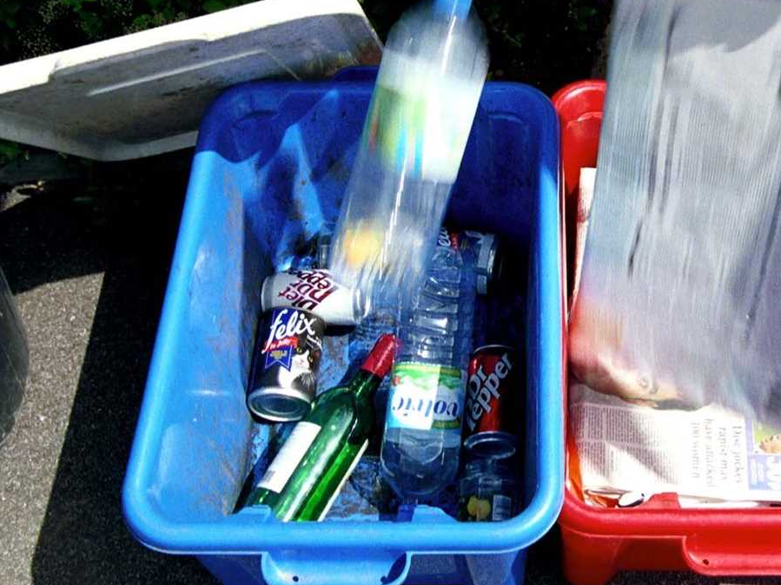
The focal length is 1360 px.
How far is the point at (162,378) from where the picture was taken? 118.0 centimeters
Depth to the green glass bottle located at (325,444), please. 130.3 centimeters
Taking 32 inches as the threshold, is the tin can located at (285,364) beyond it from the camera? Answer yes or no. yes
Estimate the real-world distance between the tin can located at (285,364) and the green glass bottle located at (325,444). 9.0 centimeters
